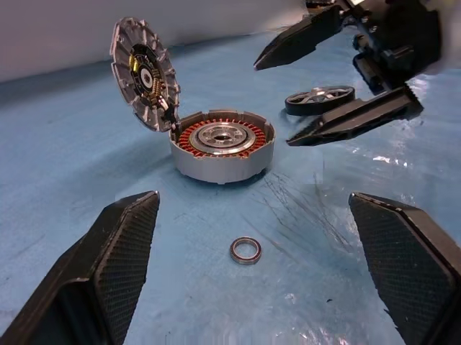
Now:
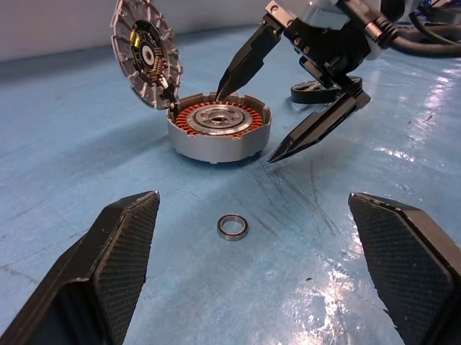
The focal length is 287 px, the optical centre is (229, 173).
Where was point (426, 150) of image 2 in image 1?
[423, 156]
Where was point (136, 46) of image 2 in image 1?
[135, 70]
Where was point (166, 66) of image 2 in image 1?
[164, 87]
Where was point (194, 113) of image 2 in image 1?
[196, 132]
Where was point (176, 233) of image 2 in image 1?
[189, 260]
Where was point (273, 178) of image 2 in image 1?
[279, 195]
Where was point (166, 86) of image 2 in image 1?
[166, 107]
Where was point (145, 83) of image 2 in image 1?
[146, 106]
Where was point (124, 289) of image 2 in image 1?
on the gripper
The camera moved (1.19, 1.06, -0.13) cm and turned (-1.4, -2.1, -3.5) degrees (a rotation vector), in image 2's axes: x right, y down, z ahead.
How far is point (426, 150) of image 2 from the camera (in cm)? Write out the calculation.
Match in image 1: (423, 156)
Lens distortion: small
With the camera's turn undone = (423, 156) rotated by (1.4, 2.1, 3.5) degrees = (440, 161)
Shift in x = 440 - 426 = 14 px
Pixels from centre = 440 - 229 = 211 px
Depth = (focal length × move right - pixels from centre × move ahead) / shift = (287 × 1.19 - 211 × (-0.13)) / 14 = (341.53 - (-27.43)) / 14 = 368.96 / 14 = 26.4 cm
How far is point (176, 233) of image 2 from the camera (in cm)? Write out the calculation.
Match in image 1: (189, 260)
Lens distortion: small
With the camera's turn undone = (189, 260) rotated by (1.4, 2.1, 3.5) degrees = (195, 250)
Shift in x = 195 - 176 = 19 px
Pixels from centre = 195 - 229 = -34 px
Depth = (focal length × move right - pixels from centre × move ahead) / shift = (287 × 1.19 - (-34) × (-0.13)) / 19 = (341.53 - 4.42) / 19 = 337.11 / 19 = 17.7 cm
